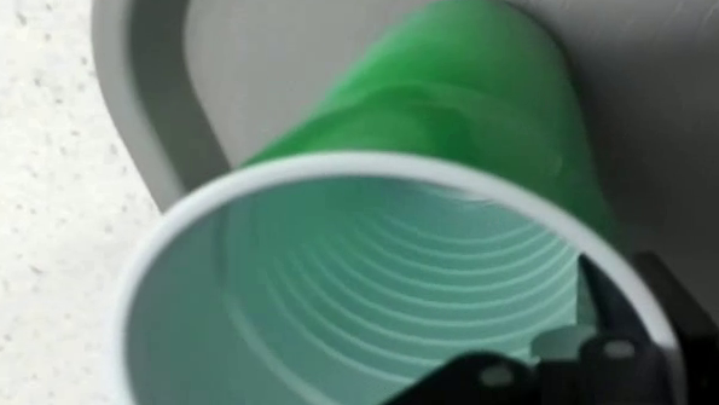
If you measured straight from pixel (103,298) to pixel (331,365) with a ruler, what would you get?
155 mm
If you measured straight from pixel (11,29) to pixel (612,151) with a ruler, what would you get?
184 mm
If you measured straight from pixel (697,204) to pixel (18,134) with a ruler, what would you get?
213 mm
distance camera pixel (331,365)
189 mm
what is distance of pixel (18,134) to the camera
300 mm
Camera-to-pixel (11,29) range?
283 mm
